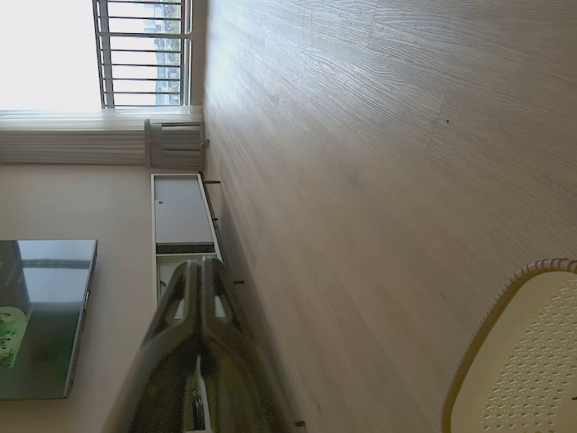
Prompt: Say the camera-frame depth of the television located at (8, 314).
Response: Roughly 1.89 m

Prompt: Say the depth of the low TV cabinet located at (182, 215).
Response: Roughly 2.31 m

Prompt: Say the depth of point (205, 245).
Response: Roughly 2.11 m

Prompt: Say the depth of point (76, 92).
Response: Roughly 3.73 m

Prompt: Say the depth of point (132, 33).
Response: Roughly 3.54 m

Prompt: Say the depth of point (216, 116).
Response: Roughly 3.02 m

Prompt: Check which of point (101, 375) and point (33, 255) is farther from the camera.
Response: Point (33, 255)

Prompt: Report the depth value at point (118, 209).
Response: Roughly 2.96 m

